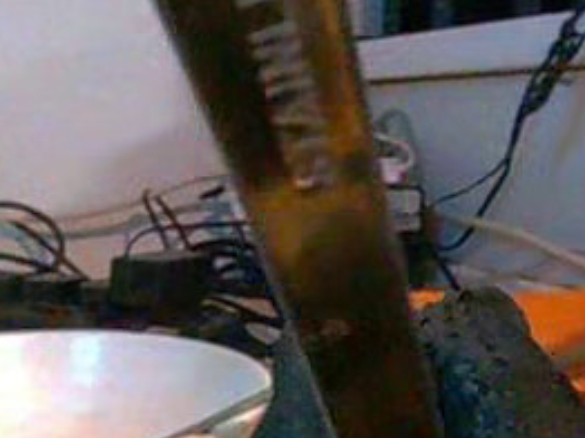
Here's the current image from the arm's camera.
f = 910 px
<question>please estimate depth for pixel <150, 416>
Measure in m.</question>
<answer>0.31 m.</answer>
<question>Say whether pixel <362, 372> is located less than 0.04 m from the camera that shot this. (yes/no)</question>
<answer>No.</answer>
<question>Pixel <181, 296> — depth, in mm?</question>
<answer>581 mm.</answer>
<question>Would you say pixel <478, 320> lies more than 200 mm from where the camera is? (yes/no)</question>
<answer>No.</answer>
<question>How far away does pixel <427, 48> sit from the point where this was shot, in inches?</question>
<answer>30 in.</answer>
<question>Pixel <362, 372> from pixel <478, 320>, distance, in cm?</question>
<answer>3 cm.</answer>
